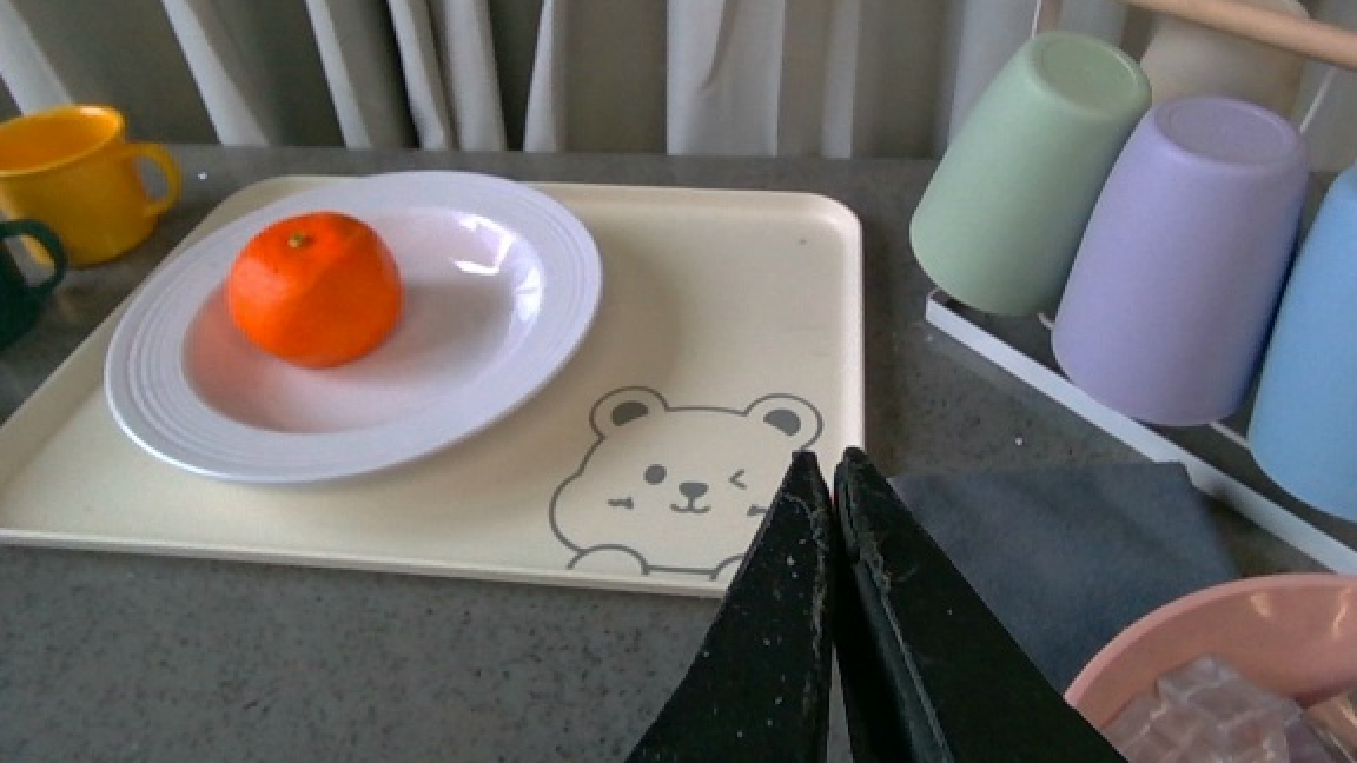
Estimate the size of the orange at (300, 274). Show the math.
Physical span ~ 7.4 cm
Opposite edges: (259, 233), (374, 348)
Span in pixels = sqrt((374 - 259)**2 + (348 - 233)**2) = 163 px
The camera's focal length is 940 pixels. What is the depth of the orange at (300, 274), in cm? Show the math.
Depth = focal length * physical span / span in pixels = 940 * 7.4 / 163 = 42.7 cm
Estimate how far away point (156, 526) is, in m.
0.377
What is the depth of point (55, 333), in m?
0.483
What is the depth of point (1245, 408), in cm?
35.8
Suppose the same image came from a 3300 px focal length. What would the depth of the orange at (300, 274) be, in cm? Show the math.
Depth = focal length * physical span / span in pixels = 3300 * 7.4 / 163 = 149.8 cm
